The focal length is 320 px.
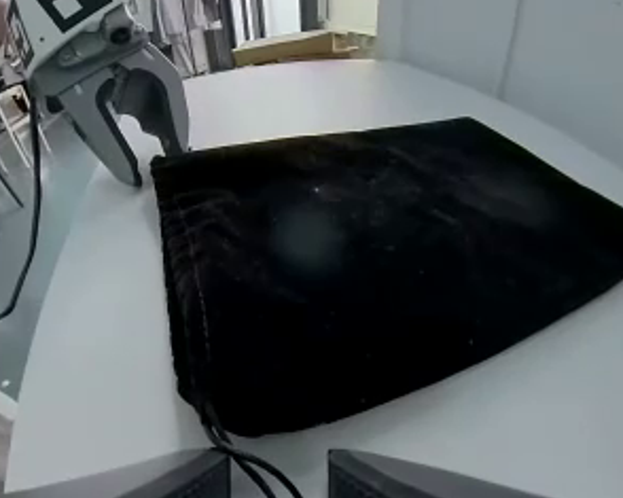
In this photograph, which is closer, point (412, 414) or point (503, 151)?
point (412, 414)

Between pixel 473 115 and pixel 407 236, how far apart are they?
329 mm

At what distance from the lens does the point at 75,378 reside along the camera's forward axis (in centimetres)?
12.3

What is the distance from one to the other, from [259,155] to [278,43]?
0.66m

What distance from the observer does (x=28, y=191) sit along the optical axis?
1942mm

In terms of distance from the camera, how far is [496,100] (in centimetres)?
50.1

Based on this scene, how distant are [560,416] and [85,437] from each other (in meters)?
0.21

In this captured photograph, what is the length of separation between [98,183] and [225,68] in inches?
139.64

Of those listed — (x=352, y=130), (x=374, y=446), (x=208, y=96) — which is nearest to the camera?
(x=374, y=446)

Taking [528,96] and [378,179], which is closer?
[378,179]

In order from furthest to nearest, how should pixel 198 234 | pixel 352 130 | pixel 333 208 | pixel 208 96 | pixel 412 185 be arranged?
pixel 208 96, pixel 352 130, pixel 412 185, pixel 333 208, pixel 198 234

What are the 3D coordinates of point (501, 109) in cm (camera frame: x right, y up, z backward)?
(29.8, 22.3, -46.0)

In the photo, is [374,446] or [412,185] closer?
[374,446]

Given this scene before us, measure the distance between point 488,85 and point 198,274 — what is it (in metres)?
0.68

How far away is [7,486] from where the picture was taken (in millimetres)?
78

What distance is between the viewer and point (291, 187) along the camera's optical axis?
236 millimetres

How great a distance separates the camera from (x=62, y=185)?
1984mm

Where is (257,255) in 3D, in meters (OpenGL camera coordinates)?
(-0.030, -0.003, -0.177)

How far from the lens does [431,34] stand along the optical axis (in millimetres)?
652

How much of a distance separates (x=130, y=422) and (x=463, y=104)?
0.55 m

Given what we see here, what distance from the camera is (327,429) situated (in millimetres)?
114

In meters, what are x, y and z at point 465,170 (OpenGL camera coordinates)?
(0.133, 0.069, -0.267)

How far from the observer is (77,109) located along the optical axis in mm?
210
